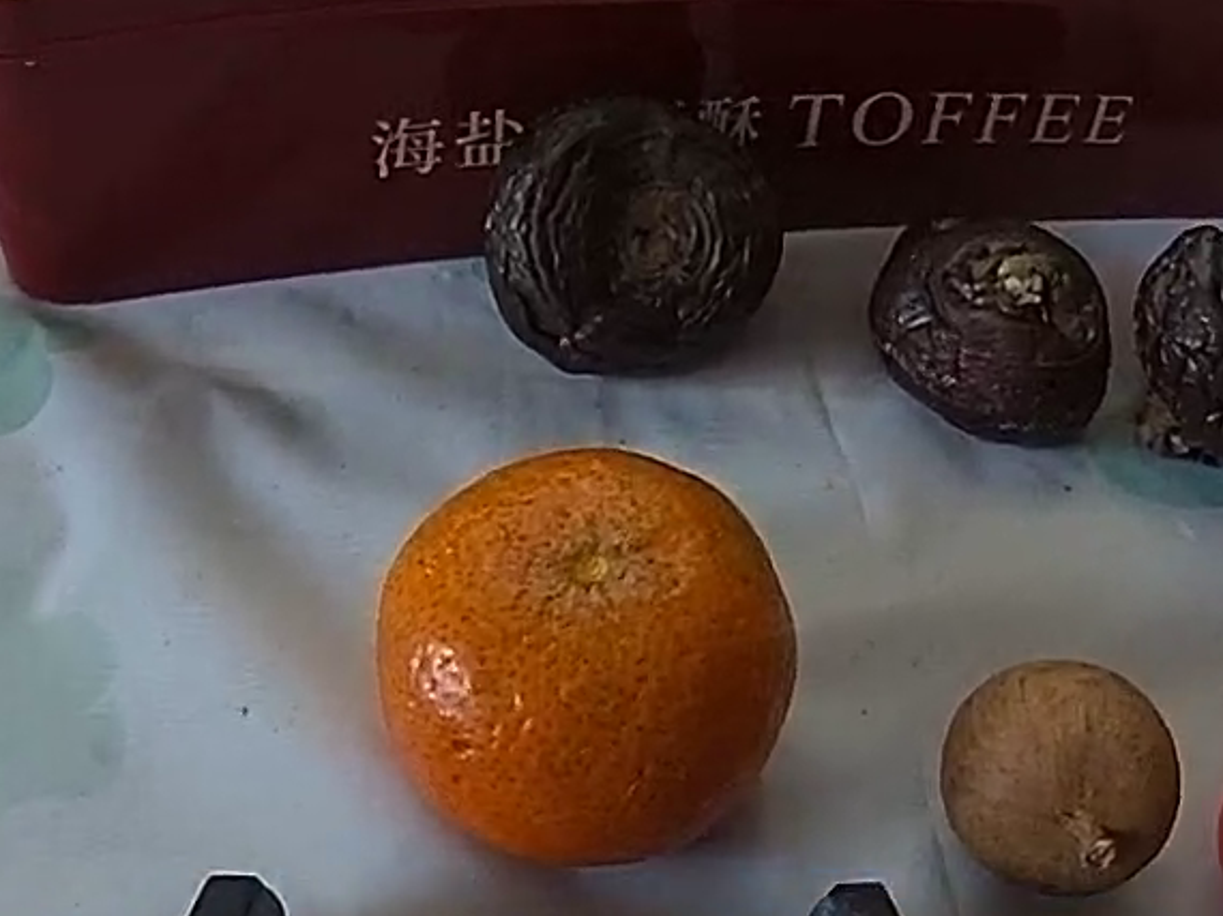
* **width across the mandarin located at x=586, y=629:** 4 cm.
